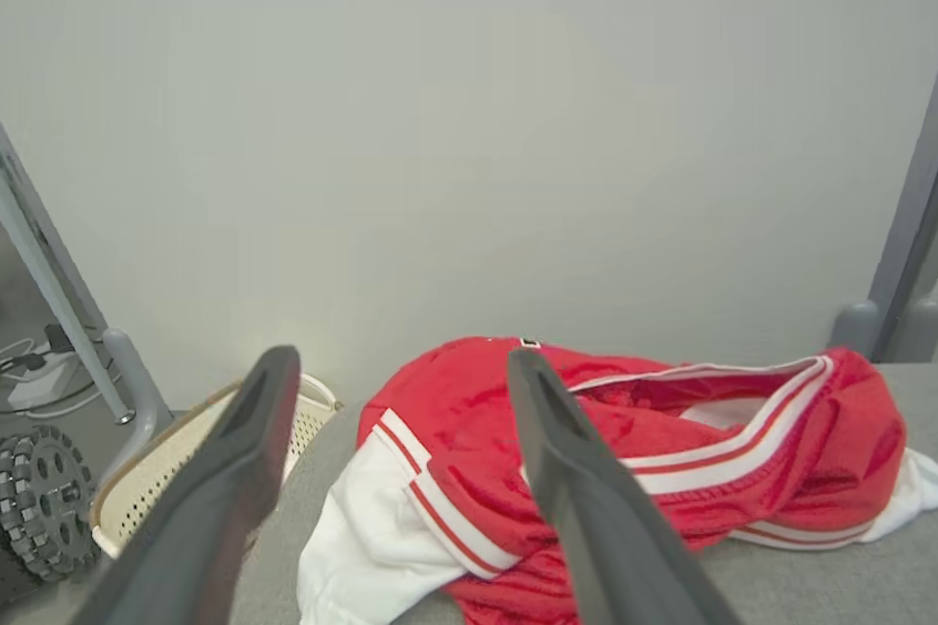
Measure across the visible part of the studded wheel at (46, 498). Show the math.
Real span ≈ 18.7 cm
Edge pixels: (30, 432), (65, 574)
Span in the image = √((65 - 30)² + (574 - 432)²) = 146 px
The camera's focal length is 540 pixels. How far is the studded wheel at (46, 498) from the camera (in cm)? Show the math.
Depth = focal length · real span / span in the image = 540 · 18.7 / 146 = 69.2 cm
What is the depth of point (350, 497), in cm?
28.5
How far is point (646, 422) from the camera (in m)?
0.265
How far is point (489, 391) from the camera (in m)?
0.334
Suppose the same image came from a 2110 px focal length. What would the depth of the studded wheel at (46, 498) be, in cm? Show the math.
Depth = focal length · real span / span in the image = 2110 · 18.7 / 146 = 270.3 cm
